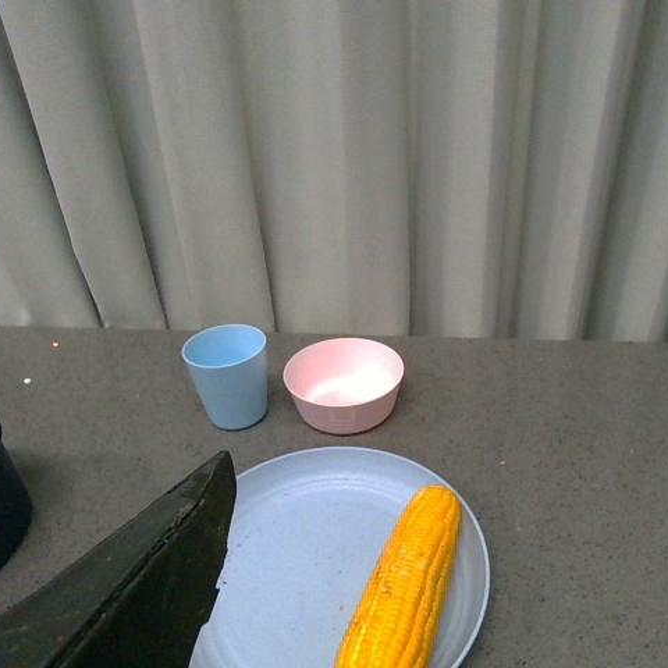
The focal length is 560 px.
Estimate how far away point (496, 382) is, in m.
0.623
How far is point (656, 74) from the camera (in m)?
0.573
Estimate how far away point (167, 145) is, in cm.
58.0
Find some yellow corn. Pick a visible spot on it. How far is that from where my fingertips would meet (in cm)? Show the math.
Where the fingertips would meet: at (450, 465), depth ≈ 10.0 cm
Yellow corn: at (393, 629), depth ≈ 31.7 cm
Ahead = object depth - fingertip depth = 31.7 - 10.0 = 21.7 cm
Right of the fingertips ≈ -1.6 cm
Down from the fingertips ≈ 14.4 cm
Straight-line distance = √(ahead² + right² + down²) = √(21.7² + (-1.6)² + 14.4²) = 26.1 cm
